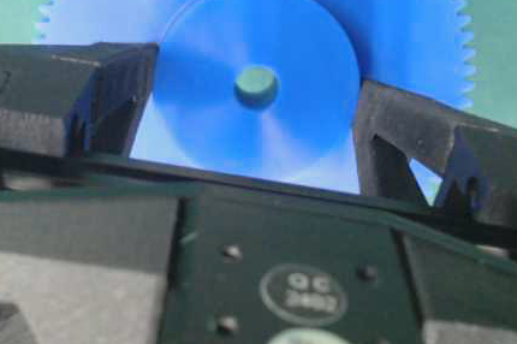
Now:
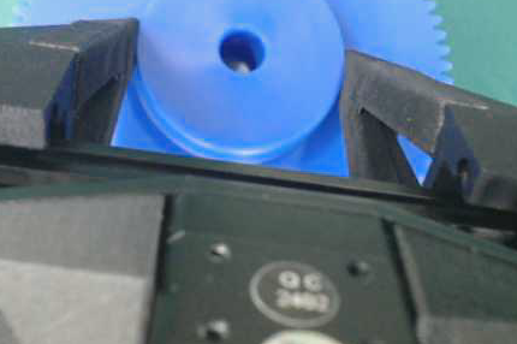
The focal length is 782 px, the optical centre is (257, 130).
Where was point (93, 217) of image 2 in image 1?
moved
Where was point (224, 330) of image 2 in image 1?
moved
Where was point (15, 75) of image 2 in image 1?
moved
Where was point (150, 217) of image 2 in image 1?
moved
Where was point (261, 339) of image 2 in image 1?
moved
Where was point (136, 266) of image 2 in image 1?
moved
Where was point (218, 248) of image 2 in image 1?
moved
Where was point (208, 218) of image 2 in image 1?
moved
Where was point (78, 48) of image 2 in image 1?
moved
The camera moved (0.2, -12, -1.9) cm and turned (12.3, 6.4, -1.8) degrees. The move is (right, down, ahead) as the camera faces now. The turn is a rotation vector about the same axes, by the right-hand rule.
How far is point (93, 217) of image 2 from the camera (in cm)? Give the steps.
Same point in image 1: it moved, so can't triangulate
Estimated depth ≈ 9.4 cm
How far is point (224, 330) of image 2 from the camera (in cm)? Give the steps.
Same point in image 1: it moved, so can't triangulate
Estimated depth ≈ 7.8 cm
